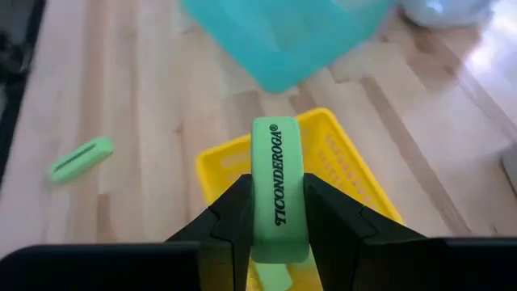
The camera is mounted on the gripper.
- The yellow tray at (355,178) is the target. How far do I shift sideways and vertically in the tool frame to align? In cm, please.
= right by 6.3 / down by 3.6
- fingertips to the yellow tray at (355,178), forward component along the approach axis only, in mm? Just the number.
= 77
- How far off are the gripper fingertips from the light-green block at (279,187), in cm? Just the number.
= 1.0
